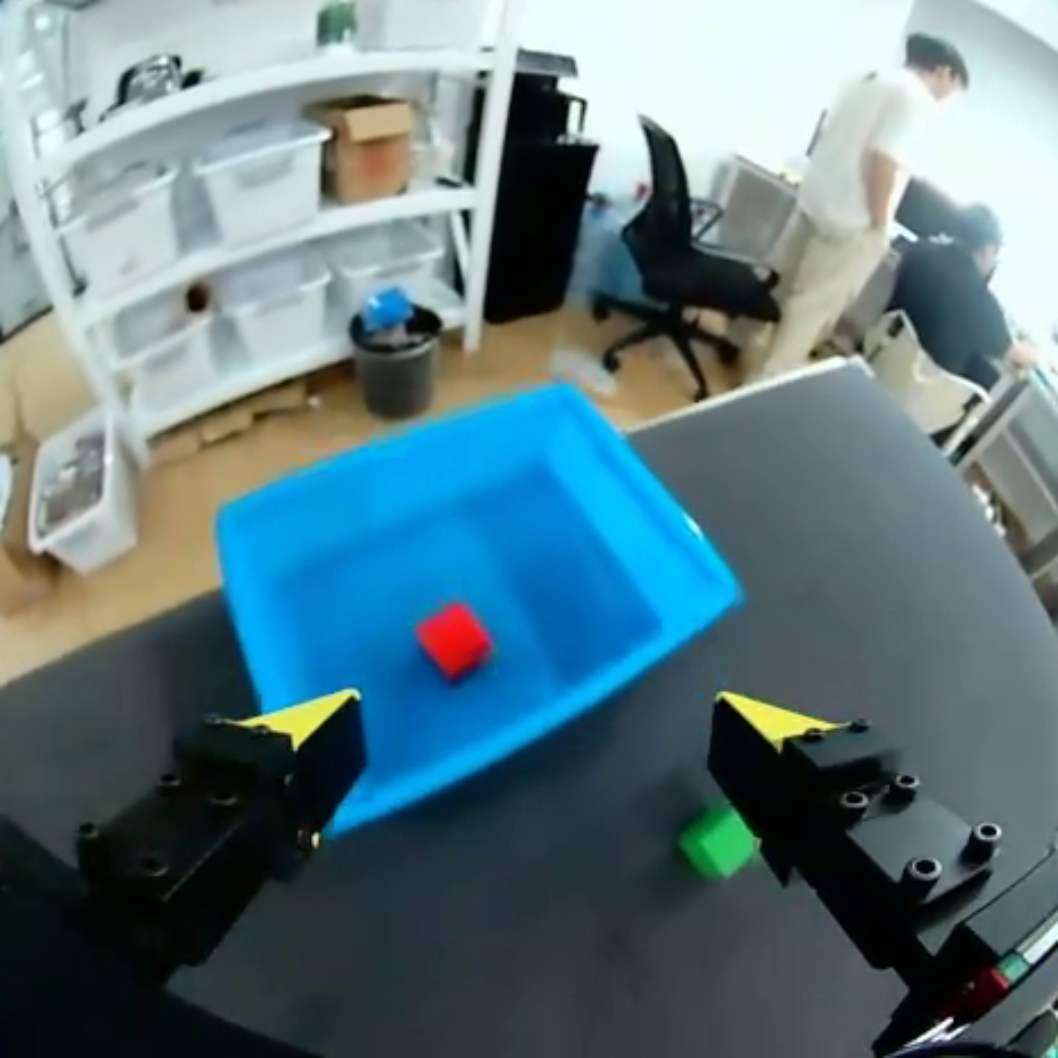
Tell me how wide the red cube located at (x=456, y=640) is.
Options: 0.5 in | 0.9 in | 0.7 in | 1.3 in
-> 1.3 in
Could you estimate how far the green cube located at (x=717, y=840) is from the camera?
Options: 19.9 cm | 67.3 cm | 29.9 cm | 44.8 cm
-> 19.9 cm
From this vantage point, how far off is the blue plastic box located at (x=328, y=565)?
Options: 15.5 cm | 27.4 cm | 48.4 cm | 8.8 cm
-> 27.4 cm
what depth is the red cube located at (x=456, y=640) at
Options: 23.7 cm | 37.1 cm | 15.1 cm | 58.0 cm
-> 23.7 cm
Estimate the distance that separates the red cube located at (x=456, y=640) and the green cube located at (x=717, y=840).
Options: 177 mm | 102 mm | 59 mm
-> 177 mm
